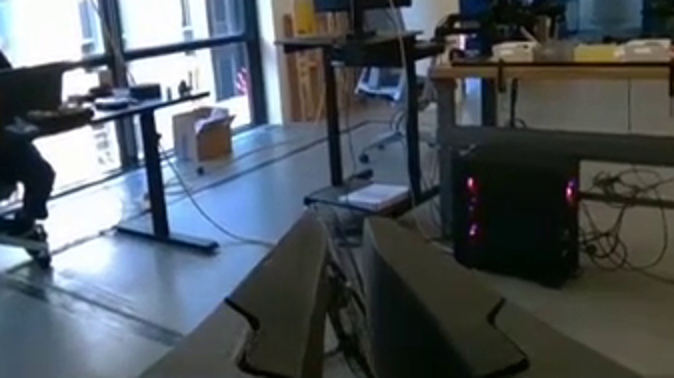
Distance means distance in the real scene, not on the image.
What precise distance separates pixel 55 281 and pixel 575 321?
2.226m

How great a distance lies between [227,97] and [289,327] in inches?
210.48

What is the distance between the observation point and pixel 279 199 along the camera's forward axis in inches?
152.36

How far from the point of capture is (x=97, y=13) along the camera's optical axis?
408.6 centimetres

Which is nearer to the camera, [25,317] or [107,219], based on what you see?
[25,317]

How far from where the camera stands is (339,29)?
343.0 cm

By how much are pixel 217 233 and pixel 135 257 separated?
0.436 meters

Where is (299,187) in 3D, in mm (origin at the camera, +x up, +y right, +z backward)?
(19, -245, -4067)

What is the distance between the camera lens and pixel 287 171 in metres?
4.436

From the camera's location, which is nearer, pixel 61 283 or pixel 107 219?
pixel 61 283

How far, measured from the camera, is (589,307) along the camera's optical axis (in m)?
2.525

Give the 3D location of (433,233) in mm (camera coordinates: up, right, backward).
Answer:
(-207, 460, -3232)

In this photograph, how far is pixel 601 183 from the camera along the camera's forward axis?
2.894m

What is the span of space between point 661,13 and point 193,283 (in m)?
2.398

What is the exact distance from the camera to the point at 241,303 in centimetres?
7.5

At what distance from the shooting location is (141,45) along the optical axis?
4548 mm

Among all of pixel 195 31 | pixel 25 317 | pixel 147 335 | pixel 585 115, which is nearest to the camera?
pixel 147 335

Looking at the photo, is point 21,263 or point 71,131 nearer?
point 71,131

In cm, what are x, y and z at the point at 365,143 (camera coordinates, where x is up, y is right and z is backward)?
(31.6, 18.0, -437.6)

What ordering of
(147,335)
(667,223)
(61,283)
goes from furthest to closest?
(667,223) > (61,283) > (147,335)

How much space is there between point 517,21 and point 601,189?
3.305 feet

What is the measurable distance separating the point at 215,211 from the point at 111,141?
3.525 ft

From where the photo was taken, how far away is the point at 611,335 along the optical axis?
2.321m
